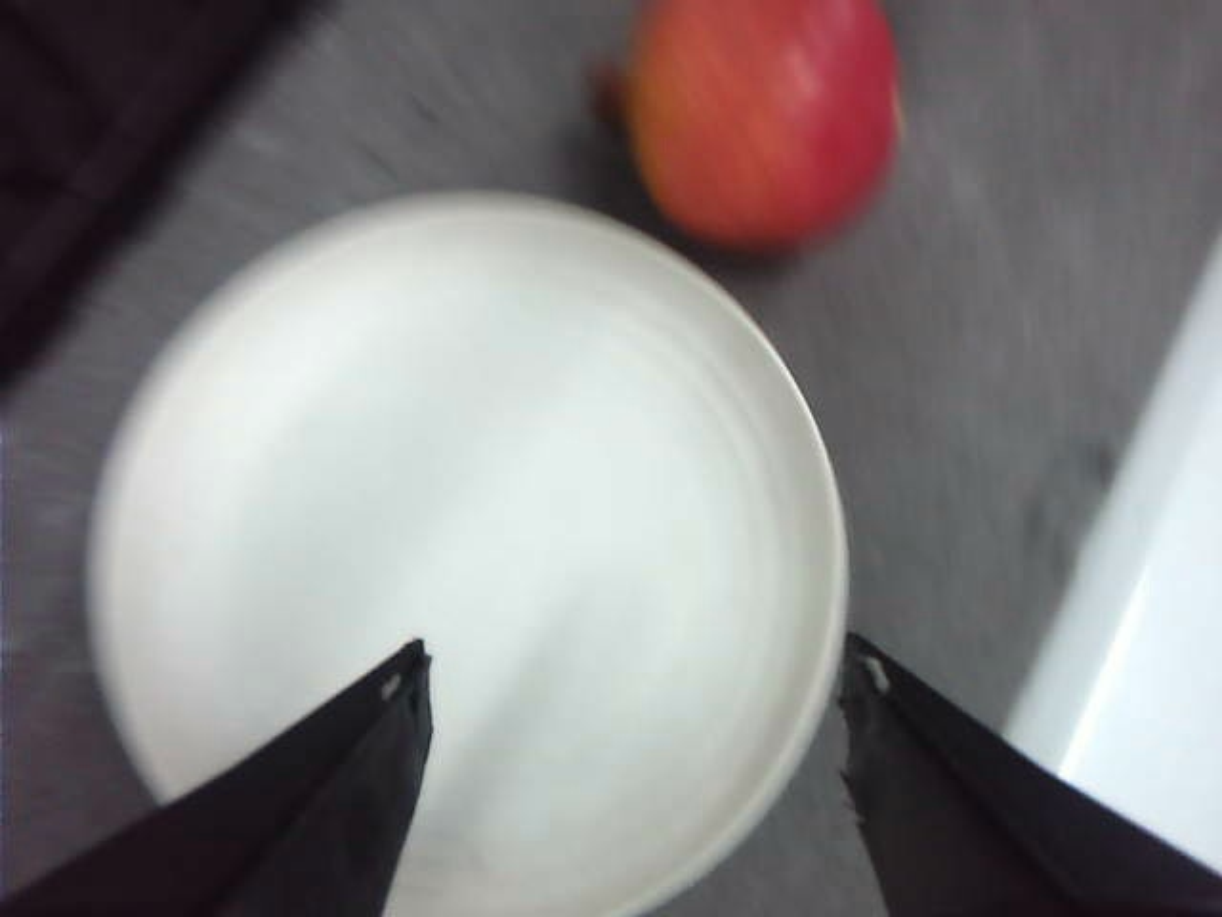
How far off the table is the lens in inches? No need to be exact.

Approximately 10 inches

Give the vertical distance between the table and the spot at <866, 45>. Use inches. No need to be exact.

Approximately 3 inches

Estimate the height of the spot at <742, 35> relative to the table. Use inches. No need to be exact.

Approximately 3 inches

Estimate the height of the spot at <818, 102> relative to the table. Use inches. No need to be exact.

Approximately 3 inches

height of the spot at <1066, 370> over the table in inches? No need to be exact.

Approximately 0 inches

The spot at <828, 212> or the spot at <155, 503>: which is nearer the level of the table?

The spot at <155, 503>

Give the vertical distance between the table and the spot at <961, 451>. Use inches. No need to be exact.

Approximately 0 inches

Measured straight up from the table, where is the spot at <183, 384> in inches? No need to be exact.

Approximately 1 inch

